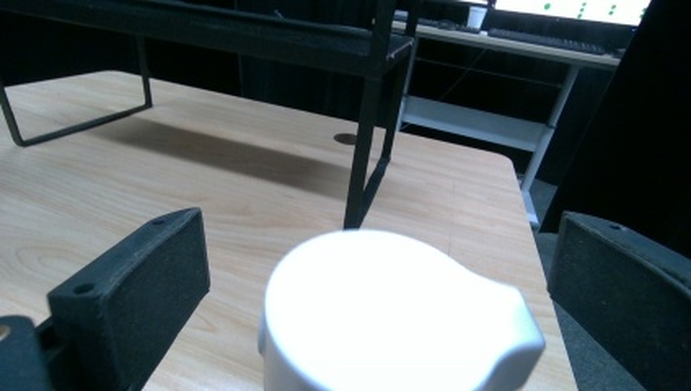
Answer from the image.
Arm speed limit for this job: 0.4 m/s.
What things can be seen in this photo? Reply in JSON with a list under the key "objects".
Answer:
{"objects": ["smooth white object", "wooden tabletop", "black metal rack", "dark gripper jaws", "keyboard", "screen", "second desk", "black curtain or dark backdrop"]}
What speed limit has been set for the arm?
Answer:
The arm's speed limit is 0.4 m/s.
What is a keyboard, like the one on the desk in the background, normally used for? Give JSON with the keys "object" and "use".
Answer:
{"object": "keyboard", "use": "typing text and commands into a computer"}
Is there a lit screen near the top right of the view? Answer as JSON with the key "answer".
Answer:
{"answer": "yes"}
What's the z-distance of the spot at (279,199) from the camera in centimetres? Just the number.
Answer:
32.1
